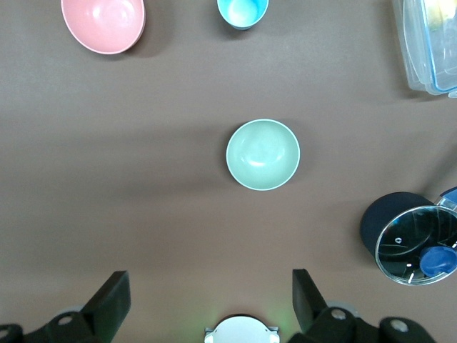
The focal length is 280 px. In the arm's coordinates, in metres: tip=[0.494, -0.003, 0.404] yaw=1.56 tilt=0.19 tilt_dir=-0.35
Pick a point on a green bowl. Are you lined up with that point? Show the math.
Green bowl: pixel (264, 148)
Where the gripper would land: (235, 146)
Gap right in the picture ≈ 0.057 m
Gap up in the picture ≈ -0.008 m
Picture right, in the arm's axes = (cos(yaw), sin(yaw)) = (cos(1.56), sin(1.56)) = (0.011, 1.000)
Picture up, in the arm's axes = (-sin(yaw), cos(yaw)) = (-1.000, 0.011)
Move = gap right * picture right + gap up * picture up = 0.057 * (0.011, 1.000) + (-0.008) * (-1.000, 0.011) = (0.009, 0.057) m
Target = tip + move = (0.494, -0.003) + (0.009, 0.057) = (0.503, 0.054) m
Length of the move = sqrt(0.009^2 + 0.057^2) = 0.058 m
Lined up (within 0.02 m)? 0.058 >= 0.02, so no
